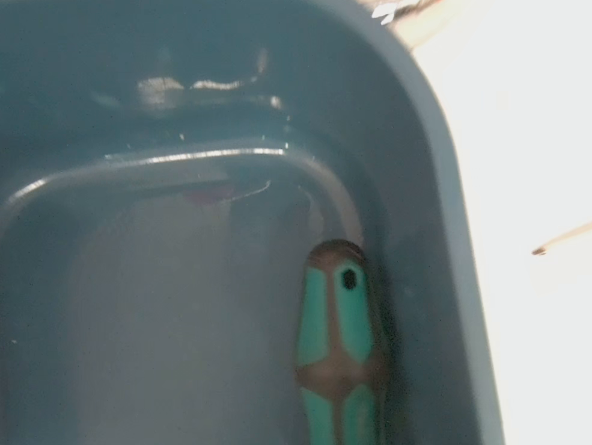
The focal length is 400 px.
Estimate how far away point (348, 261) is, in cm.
11.8
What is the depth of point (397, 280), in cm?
11.7
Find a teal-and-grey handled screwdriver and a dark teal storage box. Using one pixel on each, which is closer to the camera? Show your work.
Teal-and-grey handled screwdriver: pixel (342, 364), depth ≈ 11.3 cm
Dark teal storage box: pixel (38, 176), depth ≈ 13.8 cm
Depths: 11.3 < 13.8
Answer: teal-and-grey handled screwdriver
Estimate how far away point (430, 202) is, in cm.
8.5
